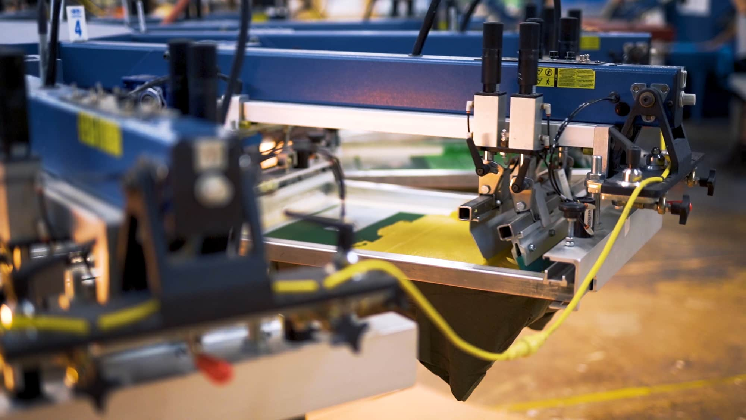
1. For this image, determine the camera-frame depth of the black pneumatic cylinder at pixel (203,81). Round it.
~1.6 meters
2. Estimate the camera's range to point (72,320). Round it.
~1.4 meters
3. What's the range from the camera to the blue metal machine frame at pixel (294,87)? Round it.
~2.2 meters
